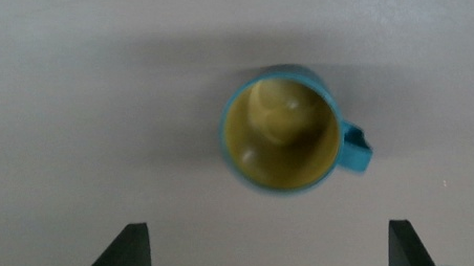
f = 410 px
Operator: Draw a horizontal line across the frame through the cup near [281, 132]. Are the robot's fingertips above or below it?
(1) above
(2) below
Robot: 2
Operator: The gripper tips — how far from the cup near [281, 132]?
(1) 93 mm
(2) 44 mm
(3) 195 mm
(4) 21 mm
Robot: 3
